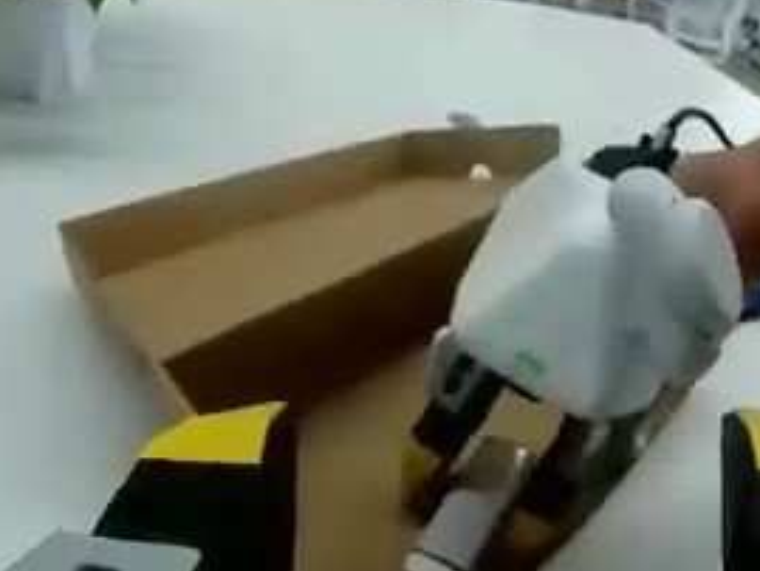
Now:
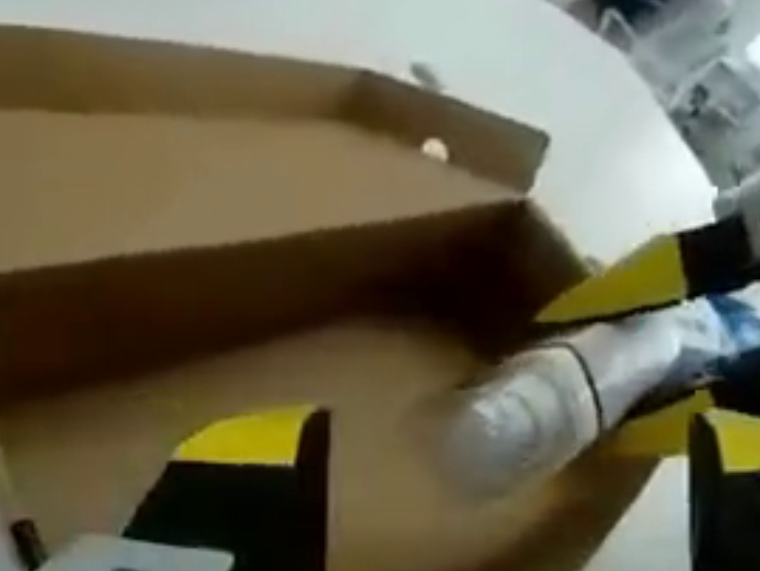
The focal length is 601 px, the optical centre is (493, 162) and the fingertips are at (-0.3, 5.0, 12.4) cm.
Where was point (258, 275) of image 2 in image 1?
[371, 299]
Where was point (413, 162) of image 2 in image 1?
[467, 187]
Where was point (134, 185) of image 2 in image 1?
[262, 270]
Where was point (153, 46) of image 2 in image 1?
[237, 179]
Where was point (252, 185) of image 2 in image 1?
[345, 242]
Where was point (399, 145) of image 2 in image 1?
[453, 179]
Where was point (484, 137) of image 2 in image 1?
[511, 147]
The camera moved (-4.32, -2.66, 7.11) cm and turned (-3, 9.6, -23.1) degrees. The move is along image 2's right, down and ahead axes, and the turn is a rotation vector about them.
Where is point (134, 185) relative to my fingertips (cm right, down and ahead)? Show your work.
Match in image 1: (262, 270)
Lens distortion: large, but it has little effect on this depth
Without the rotation = (262, 270) rotated by (3, -9.6, 23.1) degrees = (121, 118)
Disparity in y = 118 − 185 = -67 px
Pixels from centre = 118 − 162 = -44 px
Depth = (focal length × move down − pixels from centre × move ahead) / disparity = (601 × (-2.66) − (-44) × 7.11) / (-67) = (-1598.66 − (-312.84)) / (-67) = -1285.82 / (-67) = 19.2 cm
Right of the camera ≈ -13.2 cm
Down from the camera ≈ 0.9 cm
From the fingertips = (right, down, depth) − fingertips = (-13.2, 0.9, 19.2) − (-0.3, 5.0, 12.4) = (-12.9, -4.1, 6.8) cm
Would closing now pinch that exact spot? no
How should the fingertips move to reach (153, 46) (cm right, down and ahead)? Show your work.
Match in image 1: (237, 179)
Lens distortion: too large to triangulate
Estimated depth ≈ 27.2 cm
Right of the camera ≈ -17.6 cm
Down from the camera ≈ -6.0 cm
From the fingertips = (right, down, depth) − fingertips = (-17.6, -6.0, 27.2) − (-0.3, 5.0, 12.4) = (-17.3, -11.0, 14.8) cm
Would closing now pinch that exact spot? no
